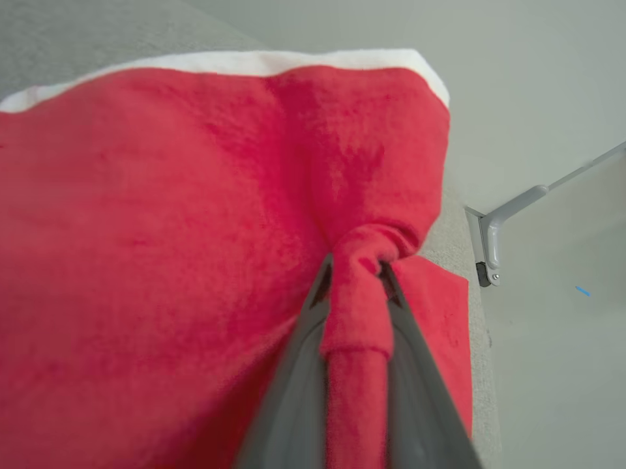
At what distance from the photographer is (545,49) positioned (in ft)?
1.502

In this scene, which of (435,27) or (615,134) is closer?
(435,27)

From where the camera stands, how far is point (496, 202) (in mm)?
754

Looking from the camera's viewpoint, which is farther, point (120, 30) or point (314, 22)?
point (314, 22)

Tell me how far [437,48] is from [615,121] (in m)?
0.367

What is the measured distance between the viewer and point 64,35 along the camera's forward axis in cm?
17.4

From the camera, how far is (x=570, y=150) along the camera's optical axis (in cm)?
59.3

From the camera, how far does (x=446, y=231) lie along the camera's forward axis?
0.266 meters

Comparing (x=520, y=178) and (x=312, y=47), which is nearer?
(x=312, y=47)

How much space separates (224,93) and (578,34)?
58.5 centimetres

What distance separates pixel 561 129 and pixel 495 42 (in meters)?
0.234

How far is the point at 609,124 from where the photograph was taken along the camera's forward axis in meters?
0.532

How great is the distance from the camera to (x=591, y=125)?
543 mm

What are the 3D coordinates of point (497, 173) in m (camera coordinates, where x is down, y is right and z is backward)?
(-0.135, 0.410, -0.679)

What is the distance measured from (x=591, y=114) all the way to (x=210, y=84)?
69.4 cm

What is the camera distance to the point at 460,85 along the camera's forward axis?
0.534m

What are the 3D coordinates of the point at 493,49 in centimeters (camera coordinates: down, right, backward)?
(-29.2, 28.3, -47.5)
